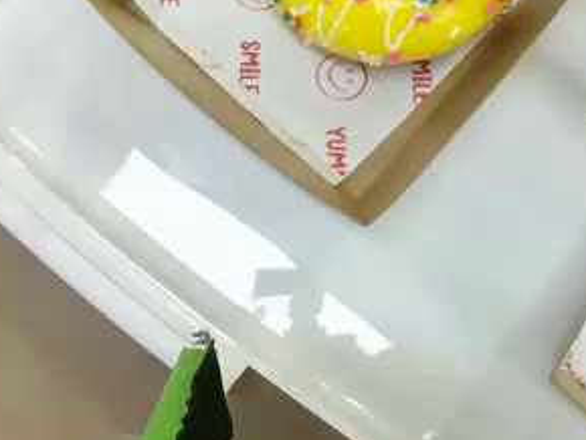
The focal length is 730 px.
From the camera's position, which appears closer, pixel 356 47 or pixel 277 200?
pixel 356 47

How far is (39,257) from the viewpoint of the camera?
0.760 feet

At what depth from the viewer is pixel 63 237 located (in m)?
0.233

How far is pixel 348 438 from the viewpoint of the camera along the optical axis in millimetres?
229

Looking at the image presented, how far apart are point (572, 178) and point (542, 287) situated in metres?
0.041

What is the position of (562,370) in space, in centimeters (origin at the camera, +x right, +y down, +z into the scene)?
(9.0, 5.2, 23.4)

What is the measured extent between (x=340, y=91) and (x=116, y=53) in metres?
0.082

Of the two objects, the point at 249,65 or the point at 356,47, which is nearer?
the point at 356,47

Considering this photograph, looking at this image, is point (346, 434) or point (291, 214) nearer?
point (346, 434)

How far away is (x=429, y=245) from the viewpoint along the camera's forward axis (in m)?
0.246

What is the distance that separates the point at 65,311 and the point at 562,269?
6.96 inches

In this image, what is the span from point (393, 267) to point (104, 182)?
0.103 metres

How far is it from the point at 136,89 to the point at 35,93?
0.124 feet

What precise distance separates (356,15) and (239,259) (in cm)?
8.9

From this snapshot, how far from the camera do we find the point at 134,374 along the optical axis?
253 millimetres

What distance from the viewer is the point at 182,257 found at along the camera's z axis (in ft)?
0.808

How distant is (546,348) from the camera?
9.55 inches

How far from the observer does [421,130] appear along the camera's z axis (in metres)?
0.246

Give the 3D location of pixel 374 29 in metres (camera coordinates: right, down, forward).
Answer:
(0.025, -0.060, 0.224)

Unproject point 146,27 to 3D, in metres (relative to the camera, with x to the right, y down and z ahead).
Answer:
(-0.052, -0.066, 0.248)

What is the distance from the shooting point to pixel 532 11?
0.777 ft
